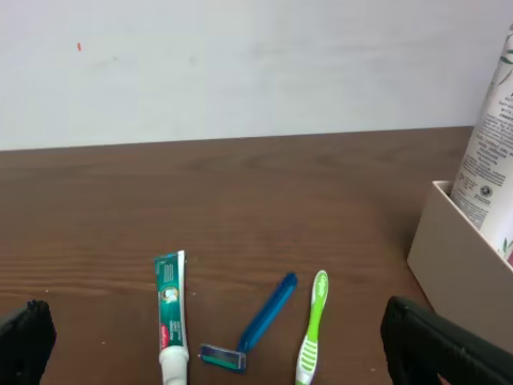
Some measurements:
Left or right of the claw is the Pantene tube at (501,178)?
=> right
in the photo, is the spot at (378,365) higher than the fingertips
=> no
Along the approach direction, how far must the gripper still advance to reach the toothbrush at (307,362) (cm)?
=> 10.0cm
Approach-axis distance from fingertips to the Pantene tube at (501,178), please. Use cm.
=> 13.9cm
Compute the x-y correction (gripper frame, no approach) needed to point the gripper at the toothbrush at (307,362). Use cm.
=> 7.2cm to the right; 14.7cm down
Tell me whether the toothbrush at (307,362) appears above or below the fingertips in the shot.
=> below
